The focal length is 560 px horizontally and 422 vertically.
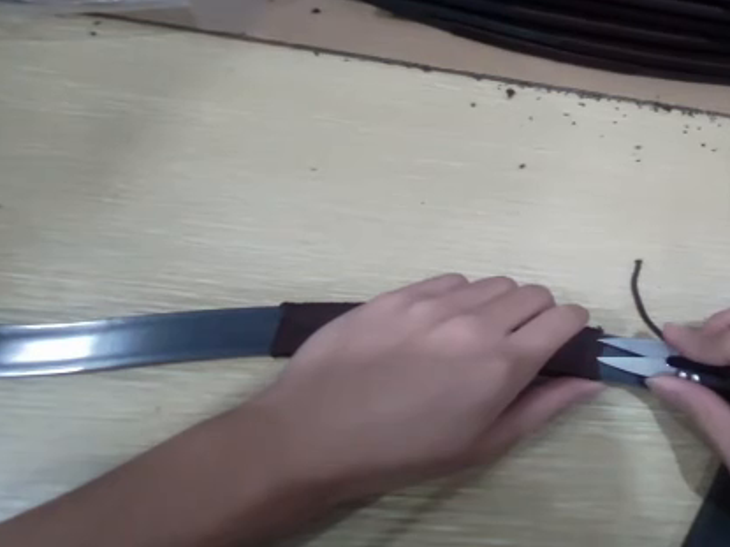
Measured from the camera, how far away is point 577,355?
0.799ft

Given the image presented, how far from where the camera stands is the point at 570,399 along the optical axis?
0.241 m

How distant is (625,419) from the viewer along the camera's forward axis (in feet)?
0.838

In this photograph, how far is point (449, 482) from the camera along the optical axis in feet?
0.842

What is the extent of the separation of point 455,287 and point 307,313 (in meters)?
0.065

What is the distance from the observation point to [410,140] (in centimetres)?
33.6

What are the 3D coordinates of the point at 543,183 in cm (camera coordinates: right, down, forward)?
(9.9, -6.6, 31.2)

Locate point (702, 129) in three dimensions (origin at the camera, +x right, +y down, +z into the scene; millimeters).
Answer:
(221, -123, 319)

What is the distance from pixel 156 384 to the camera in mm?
291

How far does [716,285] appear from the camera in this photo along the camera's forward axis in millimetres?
272

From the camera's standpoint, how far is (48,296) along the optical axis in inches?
12.44

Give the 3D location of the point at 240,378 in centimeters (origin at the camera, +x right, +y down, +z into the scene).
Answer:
(-4.5, 5.4, 28.5)

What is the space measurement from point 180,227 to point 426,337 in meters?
0.165

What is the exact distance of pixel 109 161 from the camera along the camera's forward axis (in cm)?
35.0
